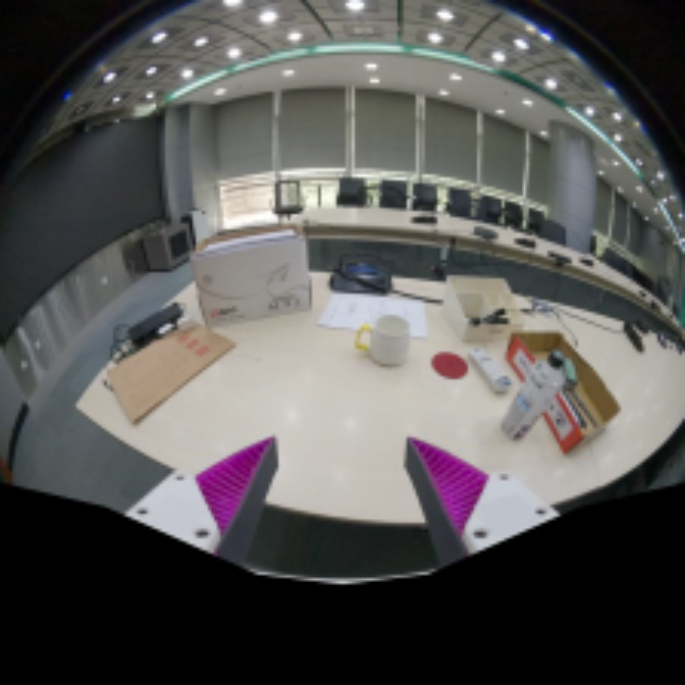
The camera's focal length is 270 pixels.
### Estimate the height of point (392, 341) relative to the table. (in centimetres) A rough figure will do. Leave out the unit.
7

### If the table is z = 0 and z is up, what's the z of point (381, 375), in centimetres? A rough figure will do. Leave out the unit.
0

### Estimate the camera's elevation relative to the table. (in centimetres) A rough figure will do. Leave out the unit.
40

